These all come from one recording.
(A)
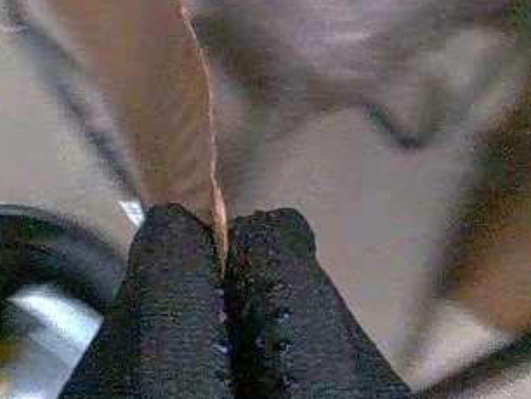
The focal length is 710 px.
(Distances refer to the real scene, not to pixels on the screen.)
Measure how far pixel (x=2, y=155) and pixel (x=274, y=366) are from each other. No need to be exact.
~32 inches
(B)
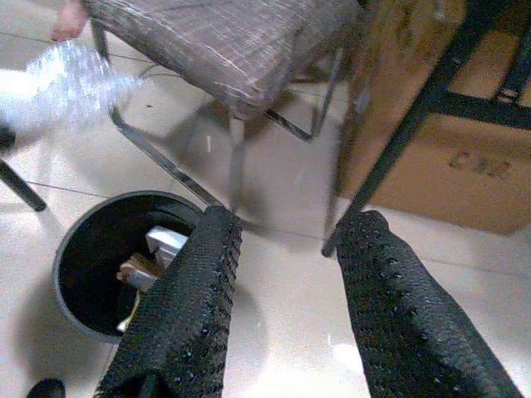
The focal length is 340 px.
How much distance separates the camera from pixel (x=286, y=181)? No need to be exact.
~37 inches
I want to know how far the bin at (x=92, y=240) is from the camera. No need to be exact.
~23 inches
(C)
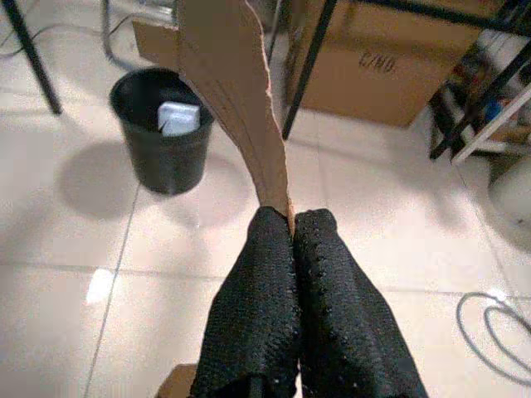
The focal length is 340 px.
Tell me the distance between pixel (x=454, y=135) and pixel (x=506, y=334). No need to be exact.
~25 inches
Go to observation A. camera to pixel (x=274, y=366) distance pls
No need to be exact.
~3 inches
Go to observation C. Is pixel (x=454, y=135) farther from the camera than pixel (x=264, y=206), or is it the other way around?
pixel (x=454, y=135)
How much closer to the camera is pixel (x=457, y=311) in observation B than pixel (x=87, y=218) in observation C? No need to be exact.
32 inches
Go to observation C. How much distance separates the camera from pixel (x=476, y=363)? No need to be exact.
~34 inches
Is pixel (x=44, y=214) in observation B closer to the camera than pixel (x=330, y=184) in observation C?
yes
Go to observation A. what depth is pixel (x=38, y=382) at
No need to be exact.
~25 inches
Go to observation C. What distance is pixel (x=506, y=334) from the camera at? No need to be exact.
~36 inches
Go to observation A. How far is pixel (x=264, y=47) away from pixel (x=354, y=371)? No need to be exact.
~17 inches
